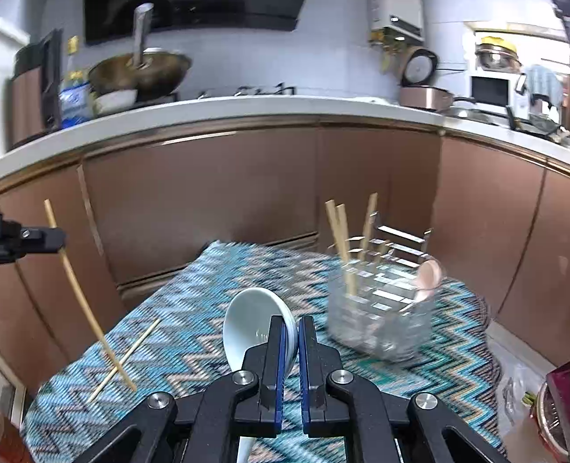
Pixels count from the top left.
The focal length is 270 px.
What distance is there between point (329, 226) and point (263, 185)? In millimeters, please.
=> 255 millimeters.
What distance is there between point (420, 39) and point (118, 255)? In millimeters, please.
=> 1811 millimeters.
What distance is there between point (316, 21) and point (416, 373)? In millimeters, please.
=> 1456 millimeters.
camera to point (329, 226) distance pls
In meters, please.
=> 0.804 meters.
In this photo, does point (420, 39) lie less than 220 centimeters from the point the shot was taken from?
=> Yes.
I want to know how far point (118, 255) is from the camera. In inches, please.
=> 21.4 inches.
